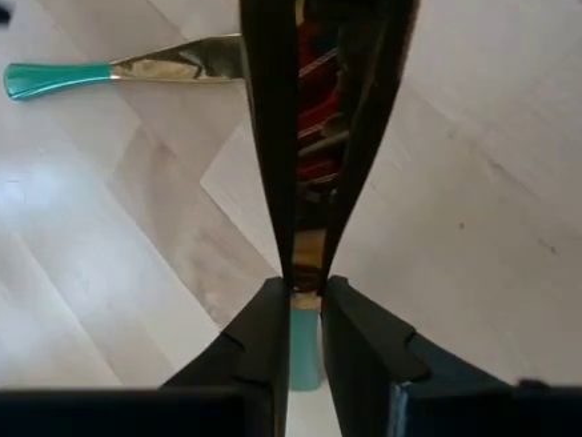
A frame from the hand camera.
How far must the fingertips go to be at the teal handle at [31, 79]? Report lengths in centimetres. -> It's 24 cm.
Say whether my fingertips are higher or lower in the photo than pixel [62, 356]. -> In the photo, the fingertips appear higher than pixel [62, 356].
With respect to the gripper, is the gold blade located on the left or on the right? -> The answer is left.
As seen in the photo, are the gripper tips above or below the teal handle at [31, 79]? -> In the photo, the gripper tips are below the teal handle at [31, 79].
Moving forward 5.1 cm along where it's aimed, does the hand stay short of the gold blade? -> Yes.
